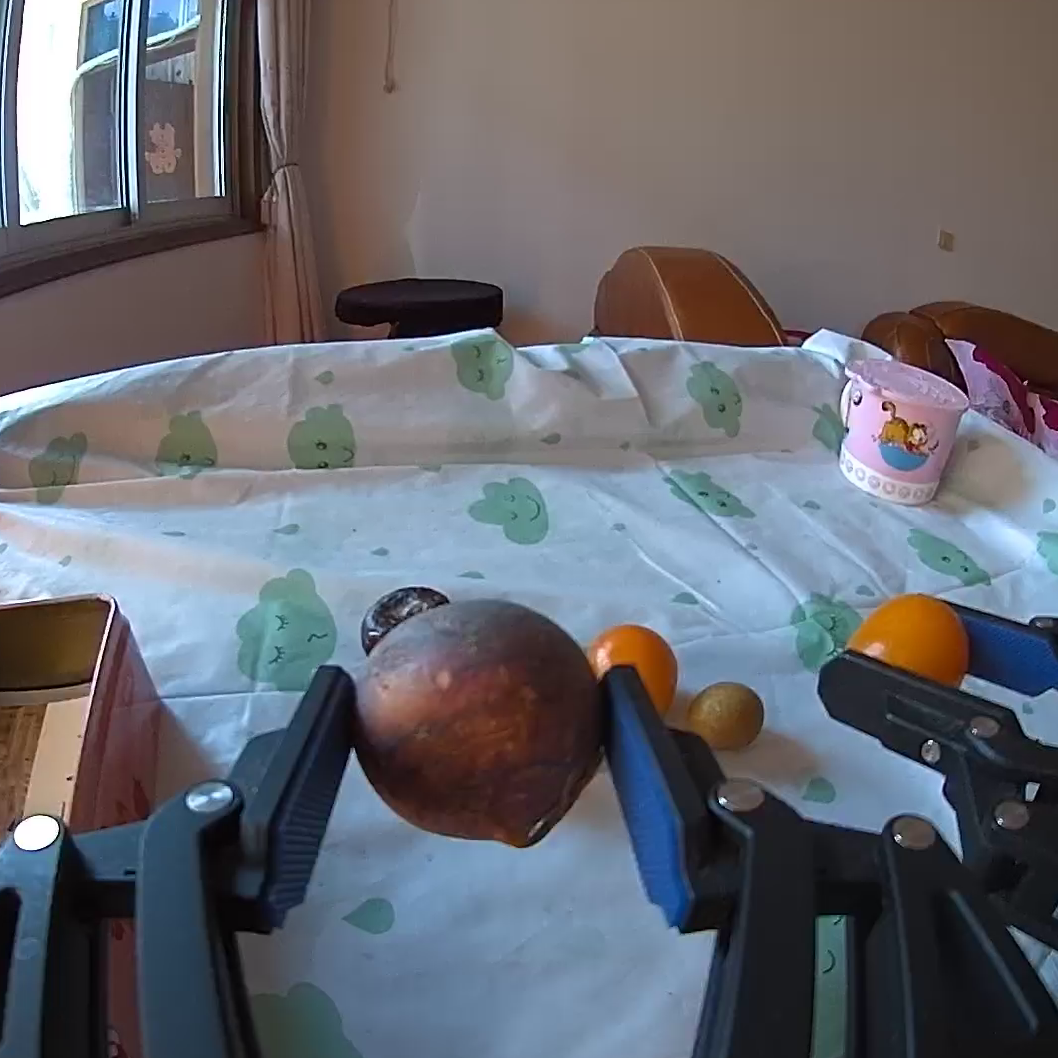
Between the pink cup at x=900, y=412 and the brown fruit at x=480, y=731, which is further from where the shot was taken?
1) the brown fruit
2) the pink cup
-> 2
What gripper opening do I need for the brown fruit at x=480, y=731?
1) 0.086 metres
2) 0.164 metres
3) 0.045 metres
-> 3
